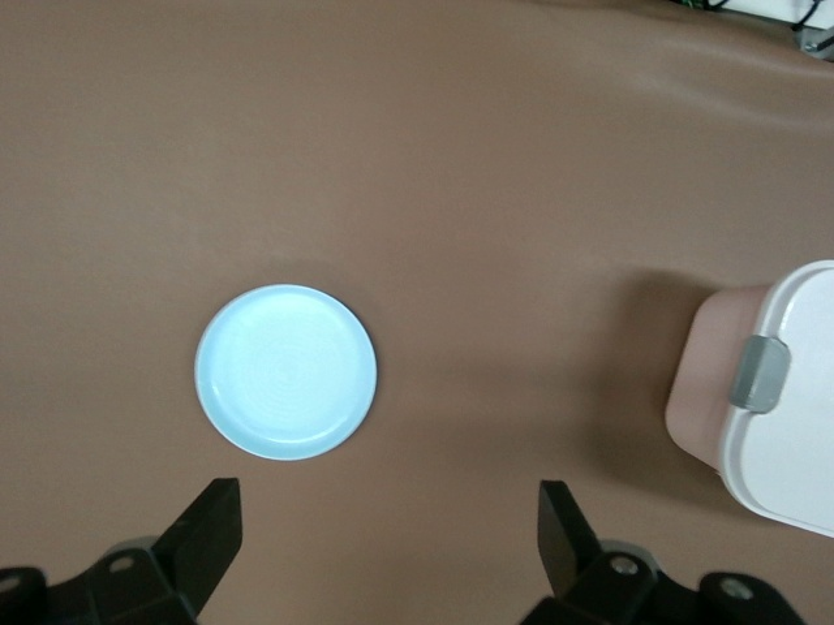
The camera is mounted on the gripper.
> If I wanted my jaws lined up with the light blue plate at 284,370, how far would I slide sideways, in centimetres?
left by 13.7 centimetres
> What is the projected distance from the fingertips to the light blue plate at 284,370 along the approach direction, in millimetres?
378 millimetres
